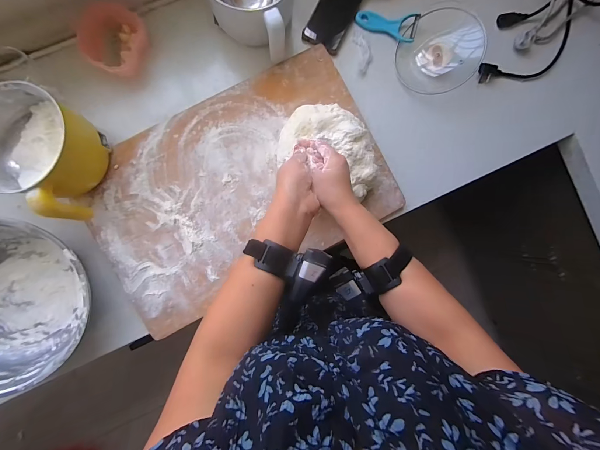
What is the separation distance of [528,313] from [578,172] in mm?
620

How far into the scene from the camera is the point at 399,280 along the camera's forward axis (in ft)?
1.124

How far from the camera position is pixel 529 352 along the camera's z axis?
44.34 inches

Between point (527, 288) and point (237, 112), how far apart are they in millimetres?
1111

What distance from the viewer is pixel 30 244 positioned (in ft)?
1.743

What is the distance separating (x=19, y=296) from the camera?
525 mm

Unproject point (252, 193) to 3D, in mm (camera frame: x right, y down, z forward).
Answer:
(-93, -61, 556)

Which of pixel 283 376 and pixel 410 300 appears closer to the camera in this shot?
pixel 283 376

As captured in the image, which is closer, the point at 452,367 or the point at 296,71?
the point at 452,367

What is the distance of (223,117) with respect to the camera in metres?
0.553

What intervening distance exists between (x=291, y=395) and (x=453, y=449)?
10.4 centimetres

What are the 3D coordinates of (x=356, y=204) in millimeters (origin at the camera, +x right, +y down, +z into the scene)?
(76, -28, 381)

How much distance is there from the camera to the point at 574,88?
2.069 feet

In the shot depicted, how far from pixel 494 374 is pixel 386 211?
37.0cm

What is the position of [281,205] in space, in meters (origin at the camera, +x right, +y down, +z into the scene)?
(-0.024, -0.025, 0.363)

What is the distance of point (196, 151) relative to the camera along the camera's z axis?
55.1cm

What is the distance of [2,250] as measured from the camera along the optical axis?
519 mm

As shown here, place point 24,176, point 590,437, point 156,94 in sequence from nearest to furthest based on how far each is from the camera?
point 590,437
point 24,176
point 156,94

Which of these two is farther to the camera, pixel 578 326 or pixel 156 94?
pixel 578 326

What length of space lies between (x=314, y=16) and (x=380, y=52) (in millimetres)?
152

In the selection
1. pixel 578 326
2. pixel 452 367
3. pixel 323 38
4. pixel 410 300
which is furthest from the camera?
pixel 578 326

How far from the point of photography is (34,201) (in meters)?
0.426

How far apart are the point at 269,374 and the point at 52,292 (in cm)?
54.4
